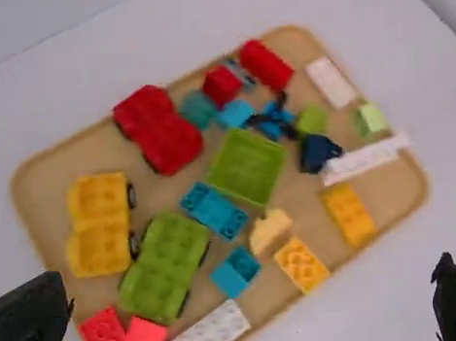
**From the fingertips, how would one move along the gripper's axes to arrive at the long white brick?
A) left 1.8 inches; up 9.1 inches; forward 6.3 inches
B) right 1.8 inches; down 9.1 inches; forward 6.3 inches
C) right 1.8 inches; up 9.1 inches; forward 6.3 inches
D) left 1.8 inches; down 9.1 inches; forward 6.3 inches**
D

**Give me the side offset to the wooden tray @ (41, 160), measured from the fingertips.
A) left 8.5 inches
B) right 8.5 inches**
A

**Ignoring left-right and up-down, how far ahead of the fingers along the approach axis is the green open box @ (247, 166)?
A) 17.2 inches
B) 10.6 inches**
B

**How far does the hand have to reach forward to get level with the wooden tray?
A) 23.7 inches
B) 10.9 inches**
B

